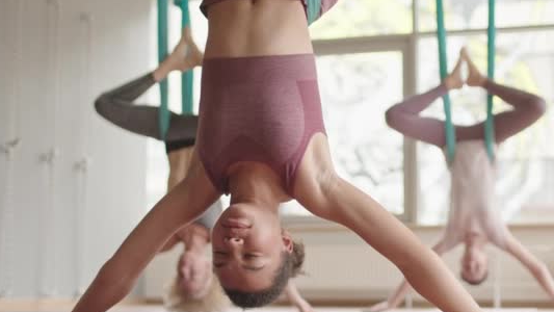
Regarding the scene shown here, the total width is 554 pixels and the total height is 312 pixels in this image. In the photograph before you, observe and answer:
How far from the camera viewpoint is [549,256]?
710 cm

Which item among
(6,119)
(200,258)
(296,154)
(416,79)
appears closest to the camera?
(296,154)

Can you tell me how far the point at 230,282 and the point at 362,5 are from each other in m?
5.91

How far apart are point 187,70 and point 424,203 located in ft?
12.4

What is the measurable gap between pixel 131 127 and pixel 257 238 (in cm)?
254

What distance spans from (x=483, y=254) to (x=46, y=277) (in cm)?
346

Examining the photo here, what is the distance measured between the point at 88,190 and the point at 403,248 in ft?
17.7

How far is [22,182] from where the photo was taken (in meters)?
6.74

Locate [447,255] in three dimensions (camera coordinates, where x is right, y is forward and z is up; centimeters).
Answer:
(137, 726, -80)

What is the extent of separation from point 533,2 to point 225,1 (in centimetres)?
537

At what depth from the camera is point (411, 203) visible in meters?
7.62

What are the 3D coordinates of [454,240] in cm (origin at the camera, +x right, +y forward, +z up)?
(102, 515, -48)

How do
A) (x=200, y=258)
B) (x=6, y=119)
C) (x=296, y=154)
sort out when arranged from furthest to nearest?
(x=6, y=119) > (x=200, y=258) > (x=296, y=154)

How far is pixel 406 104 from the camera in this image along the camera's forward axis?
5081 millimetres

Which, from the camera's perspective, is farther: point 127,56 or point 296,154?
point 127,56

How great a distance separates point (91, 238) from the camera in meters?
7.49

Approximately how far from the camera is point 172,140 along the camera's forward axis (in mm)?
4808

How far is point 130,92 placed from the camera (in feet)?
15.6

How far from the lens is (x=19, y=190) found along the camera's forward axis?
6699mm

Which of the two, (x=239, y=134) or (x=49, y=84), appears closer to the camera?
(x=239, y=134)

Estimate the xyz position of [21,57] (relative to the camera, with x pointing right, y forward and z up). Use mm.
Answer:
(-1910, 6770, 734)

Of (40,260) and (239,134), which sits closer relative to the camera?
(239,134)

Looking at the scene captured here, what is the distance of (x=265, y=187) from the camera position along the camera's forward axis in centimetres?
253
